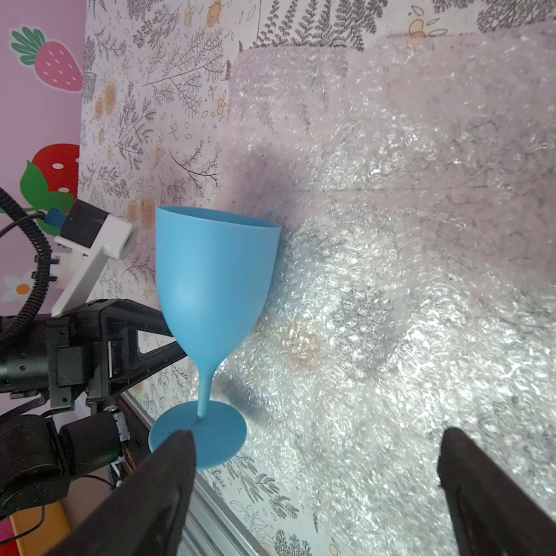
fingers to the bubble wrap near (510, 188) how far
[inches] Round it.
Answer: About 6 inches.
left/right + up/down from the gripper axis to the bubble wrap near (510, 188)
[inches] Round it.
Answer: 4 inches to the right, 2 inches up.
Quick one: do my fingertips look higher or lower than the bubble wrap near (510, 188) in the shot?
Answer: Lower.
